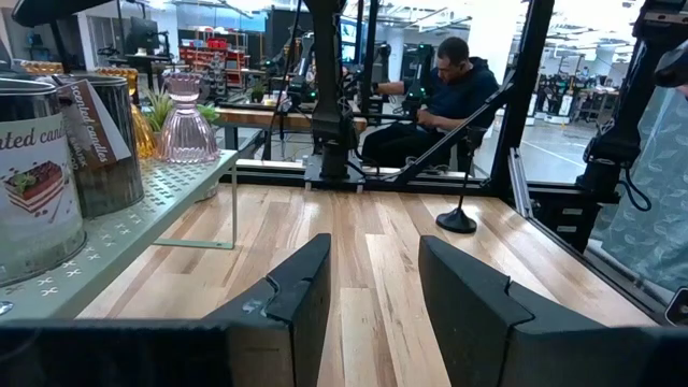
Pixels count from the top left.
Kindly provide the distance between point <118, 300> and the pink holder at pixel <185, 108>.
a: 22 centimetres b: 13 centimetres
a
How far away does the pink holder at pixel <185, 108> sit from the point where this was shot?
a: 173 centimetres b: 371 centimetres c: 81 centimetres d: 38 centimetres
d
How far away does point <240, 33> sit from the point where this was shot?
a: 604 centimetres b: 339 centimetres c: 1913 centimetres d: 1075 centimetres
b
Camera-to-point <251, 51> range?
a: 343 centimetres b: 183 centimetres c: 98 centimetres
a
